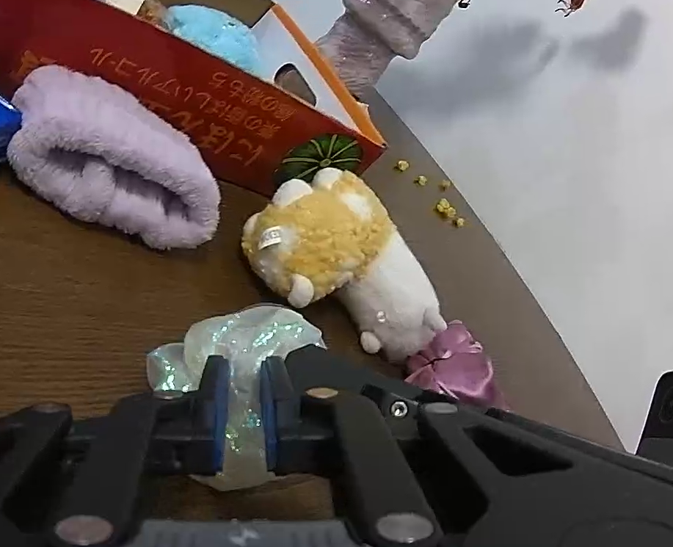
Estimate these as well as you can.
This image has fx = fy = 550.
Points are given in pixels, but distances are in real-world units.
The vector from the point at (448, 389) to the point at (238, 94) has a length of 0.182 m.
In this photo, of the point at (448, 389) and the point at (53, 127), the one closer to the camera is the point at (53, 127).
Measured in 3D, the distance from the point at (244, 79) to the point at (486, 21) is 0.726 m.
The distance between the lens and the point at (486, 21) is 0.837 m.
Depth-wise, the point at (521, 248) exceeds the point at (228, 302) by 0.527 m.
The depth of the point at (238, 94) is 0.271 m.
